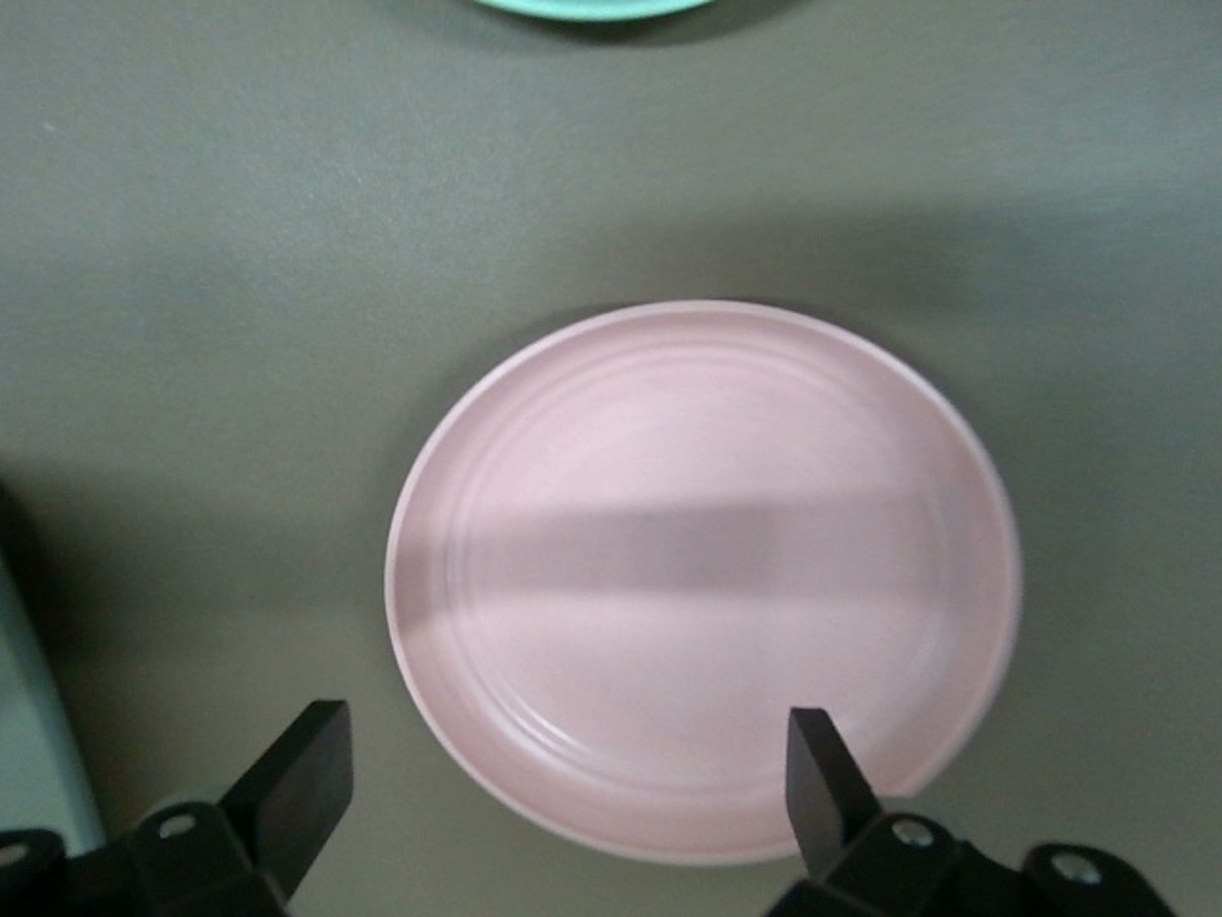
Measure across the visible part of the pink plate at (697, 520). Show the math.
True span ≈ 20.5 cm
Edge pixels: (424, 714), (979, 441)
Span in pixels = √((979 - 424)² + (714 - 441)²) = 619 px
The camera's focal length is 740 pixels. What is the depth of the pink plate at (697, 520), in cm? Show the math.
Distance from the camera = focal length × true span / span in pixels = 740 × 20.5 / 619 = 24.5 cm
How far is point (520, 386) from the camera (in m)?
0.230
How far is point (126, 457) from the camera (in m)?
0.253
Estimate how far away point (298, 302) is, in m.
0.234
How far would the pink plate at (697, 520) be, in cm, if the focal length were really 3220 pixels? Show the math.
Distance from the camera = focal length × true span / span in pixels = 3220 × 20.5 / 619 = 106.6 cm
